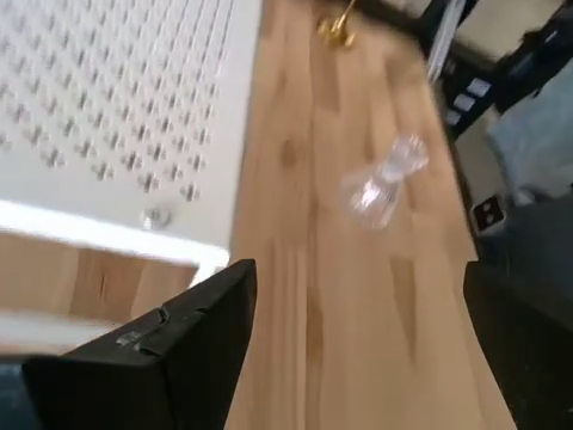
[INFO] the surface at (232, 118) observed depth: 17.4 cm.
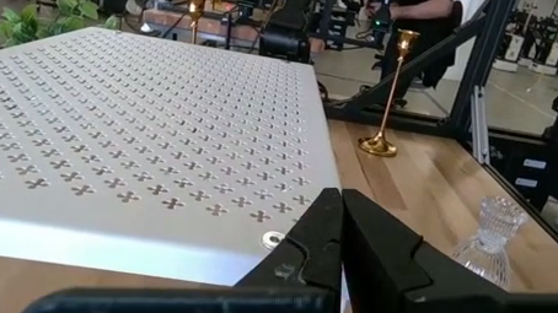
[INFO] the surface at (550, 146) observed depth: 73.2 cm.
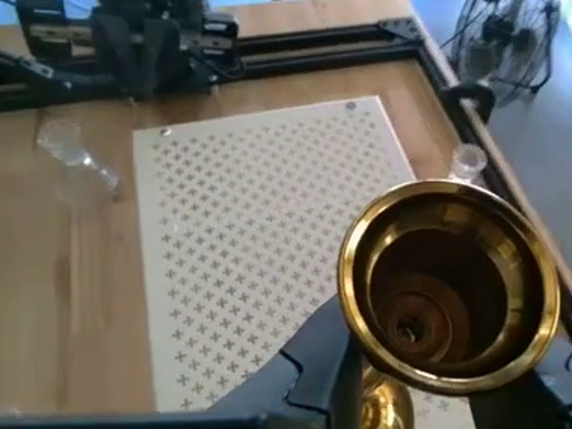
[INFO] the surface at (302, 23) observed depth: 79.2 cm.
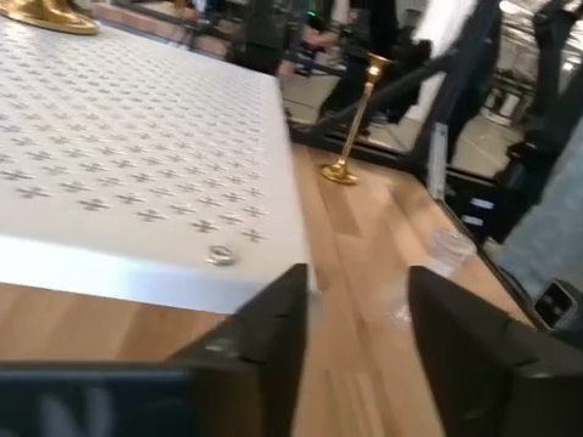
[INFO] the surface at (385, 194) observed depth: 57.5 cm.
